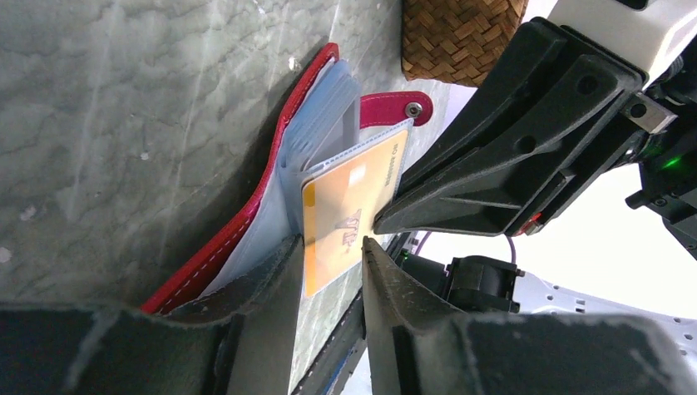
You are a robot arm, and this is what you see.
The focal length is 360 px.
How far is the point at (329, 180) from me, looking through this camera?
13.1cm.

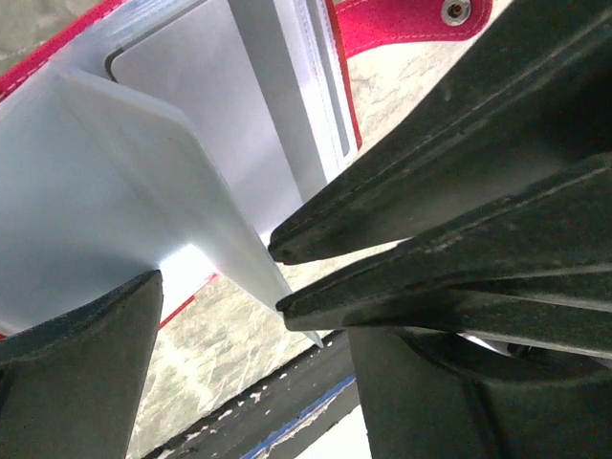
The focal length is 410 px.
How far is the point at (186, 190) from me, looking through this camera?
10.0cm.

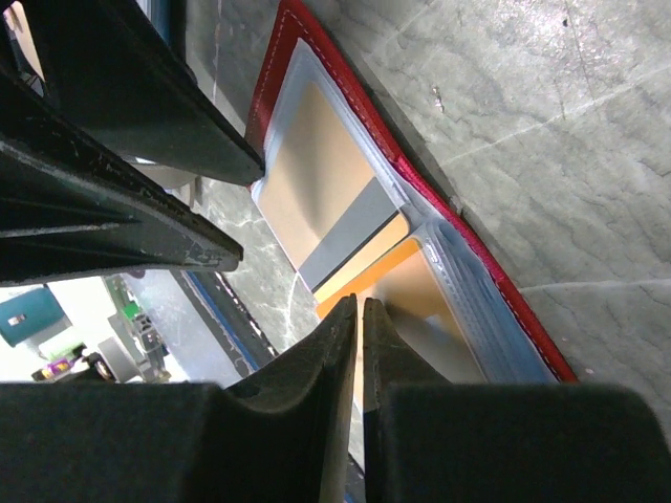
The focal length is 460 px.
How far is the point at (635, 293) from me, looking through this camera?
9.3cm.

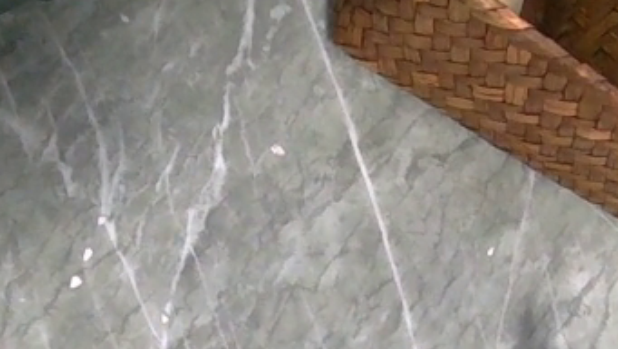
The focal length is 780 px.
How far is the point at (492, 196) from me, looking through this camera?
35.3cm.

